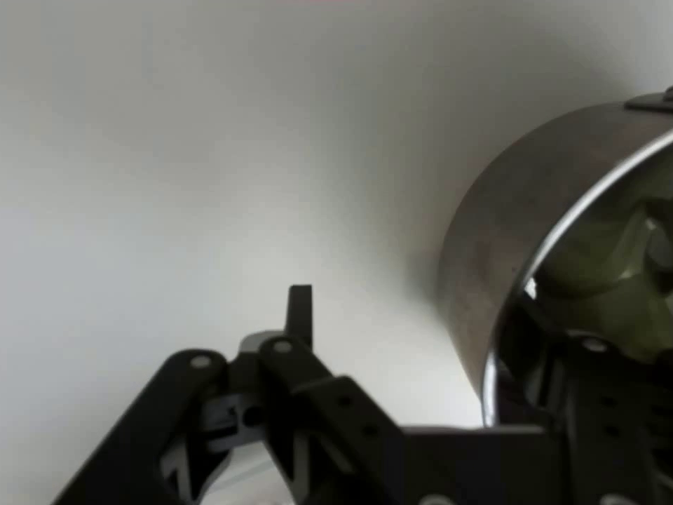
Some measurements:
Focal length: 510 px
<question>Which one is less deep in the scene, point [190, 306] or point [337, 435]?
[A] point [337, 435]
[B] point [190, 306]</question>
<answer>[A]</answer>
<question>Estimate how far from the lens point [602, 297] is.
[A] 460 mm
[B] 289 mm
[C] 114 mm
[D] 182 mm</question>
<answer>[D]</answer>
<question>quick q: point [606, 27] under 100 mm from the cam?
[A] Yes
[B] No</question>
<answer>[B]</answer>
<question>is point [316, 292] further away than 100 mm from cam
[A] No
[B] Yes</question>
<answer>[B]</answer>
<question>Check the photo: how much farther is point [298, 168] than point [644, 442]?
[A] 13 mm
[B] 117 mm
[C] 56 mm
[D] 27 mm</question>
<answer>[B]</answer>
